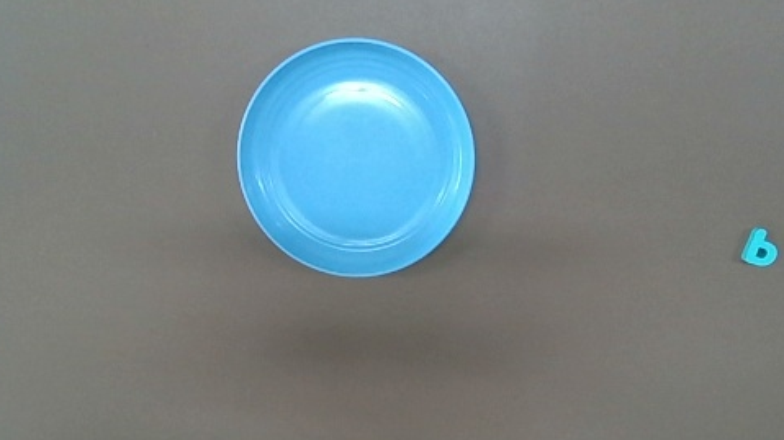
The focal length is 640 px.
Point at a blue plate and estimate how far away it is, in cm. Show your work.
Pixel: (355, 143)
Opposite edges: (355, 38), (355, 275)
Apparent span = 275 − 38 = 237 px
True span ≈ 19.6 cm
Distance from the camera = focal length × true span / apparent span = 640 × 19.6 / 237 = 52.9 cm
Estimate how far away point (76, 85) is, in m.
0.545
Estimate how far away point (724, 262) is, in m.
0.557
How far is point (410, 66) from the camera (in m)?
0.510
